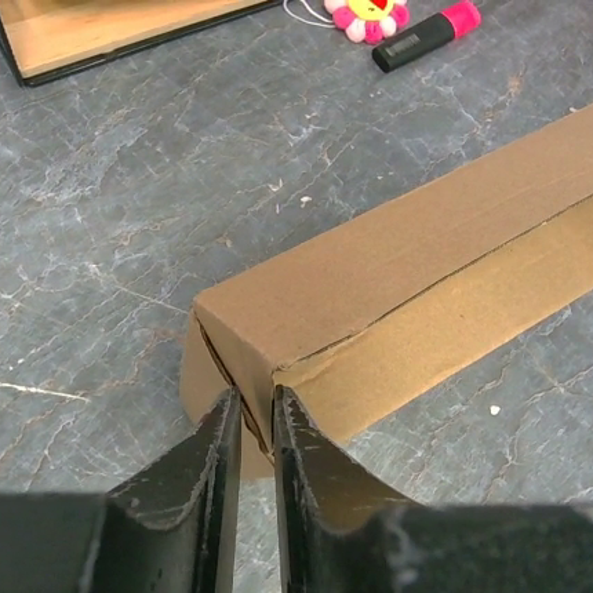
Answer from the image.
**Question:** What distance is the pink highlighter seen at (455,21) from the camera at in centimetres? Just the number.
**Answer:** 45.6

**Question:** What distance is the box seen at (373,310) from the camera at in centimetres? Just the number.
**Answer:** 17.3

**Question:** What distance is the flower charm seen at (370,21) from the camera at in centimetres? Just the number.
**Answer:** 44.7

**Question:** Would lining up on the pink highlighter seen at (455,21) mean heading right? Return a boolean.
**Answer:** true

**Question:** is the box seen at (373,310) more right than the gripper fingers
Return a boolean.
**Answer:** true

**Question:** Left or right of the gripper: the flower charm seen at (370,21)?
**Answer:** right

